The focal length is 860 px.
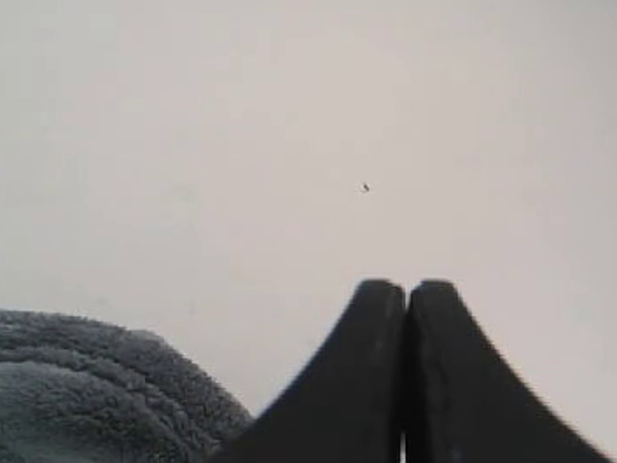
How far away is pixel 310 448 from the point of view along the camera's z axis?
0.08 m

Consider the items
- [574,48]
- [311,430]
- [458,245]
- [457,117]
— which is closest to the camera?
[311,430]

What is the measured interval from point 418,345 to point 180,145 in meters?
0.38

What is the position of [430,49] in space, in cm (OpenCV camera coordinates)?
(8.0, -11.9, 55.1)

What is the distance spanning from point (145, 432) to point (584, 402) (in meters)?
0.17

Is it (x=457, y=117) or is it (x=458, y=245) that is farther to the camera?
(x=457, y=117)

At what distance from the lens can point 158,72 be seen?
0.52m

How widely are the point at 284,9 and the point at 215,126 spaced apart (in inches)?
6.08

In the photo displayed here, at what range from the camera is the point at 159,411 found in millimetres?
267

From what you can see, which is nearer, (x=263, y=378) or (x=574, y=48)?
(x=263, y=378)

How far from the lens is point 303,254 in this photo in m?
0.40

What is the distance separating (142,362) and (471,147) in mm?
254

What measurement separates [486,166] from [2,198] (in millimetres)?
240

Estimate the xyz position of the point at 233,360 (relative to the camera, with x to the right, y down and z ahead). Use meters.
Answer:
(-0.029, 0.050, 0.350)

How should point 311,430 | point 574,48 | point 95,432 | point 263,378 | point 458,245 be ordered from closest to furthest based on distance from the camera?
point 311,430 → point 95,432 → point 263,378 → point 458,245 → point 574,48

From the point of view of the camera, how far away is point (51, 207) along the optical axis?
422 millimetres

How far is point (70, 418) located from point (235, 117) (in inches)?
10.08

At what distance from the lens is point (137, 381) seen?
268 mm

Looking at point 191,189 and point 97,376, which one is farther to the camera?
point 191,189

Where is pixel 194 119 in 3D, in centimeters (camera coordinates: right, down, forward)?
(-6.3, -6.2, 48.2)

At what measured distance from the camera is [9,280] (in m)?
0.38

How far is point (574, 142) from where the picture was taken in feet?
1.55

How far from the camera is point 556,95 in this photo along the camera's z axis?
1.674 feet
